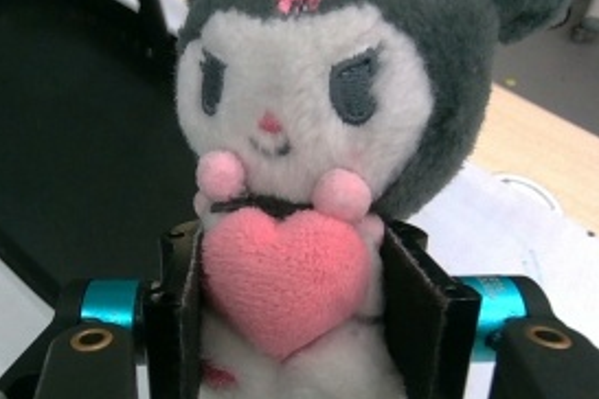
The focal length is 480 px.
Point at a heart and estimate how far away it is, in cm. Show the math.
Pixel: (286, 268)
Opposite edges: (219, 312), (349, 225)
Span in pixels = √((349 − 219)² + (312 − 225)²) = 156 px
Physical span ≈ 2.9 cm
Distance from the camera = focal length × physical span ÷ span in pixels = 480 × 2.9 ÷ 156 = 8.9 cm
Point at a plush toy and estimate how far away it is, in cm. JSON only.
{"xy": [334, 66], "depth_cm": 8.4}
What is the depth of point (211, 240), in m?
0.09
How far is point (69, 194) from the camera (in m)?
0.26
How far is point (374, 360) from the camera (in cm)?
8.8
